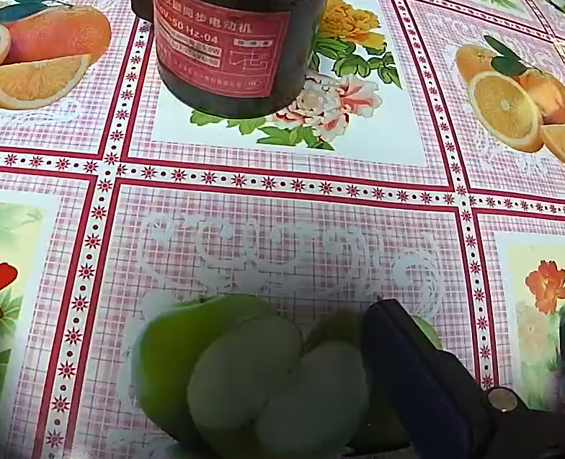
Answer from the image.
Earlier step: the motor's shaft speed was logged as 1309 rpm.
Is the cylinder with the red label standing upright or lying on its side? Standing upright
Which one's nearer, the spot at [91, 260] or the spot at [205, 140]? the spot at [91, 260]
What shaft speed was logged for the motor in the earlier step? 1309 rpm
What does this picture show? A dark cylindrical motor with a red label stands on a patterned tablecloth printed with fruit and flowers, with part of a dark gripper in the lower right.
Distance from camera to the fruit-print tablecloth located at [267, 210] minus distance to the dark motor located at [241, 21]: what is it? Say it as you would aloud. two centimetres
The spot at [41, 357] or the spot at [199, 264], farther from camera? the spot at [199, 264]
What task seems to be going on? Possibly reaching for the motor
